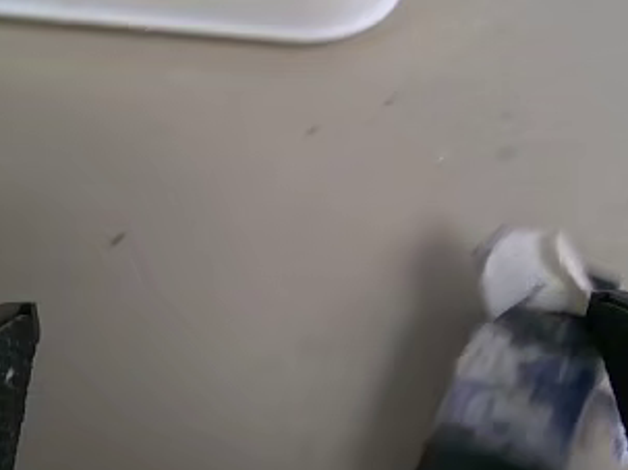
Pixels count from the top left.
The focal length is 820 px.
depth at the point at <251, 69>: 6.1 in
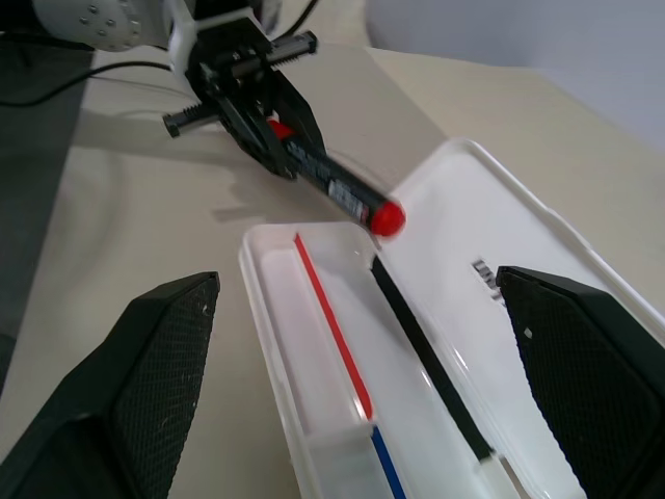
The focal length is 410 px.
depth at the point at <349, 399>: 8.8 in
